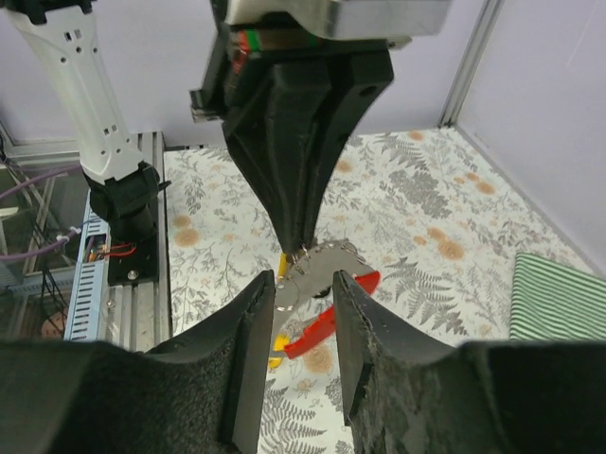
In camera coordinates, point (232, 93) has a depth of 6 inches.
In camera coordinates, point (462, 322) has a depth of 22 inches.
In camera coordinates, point (520, 266) has a depth of 25 inches.
In camera coordinates, point (484, 245) has a depth of 26 inches.
In camera coordinates, point (518, 176) has a depth of 32 inches.
In camera coordinates, point (158, 236) has a depth of 24 inches.
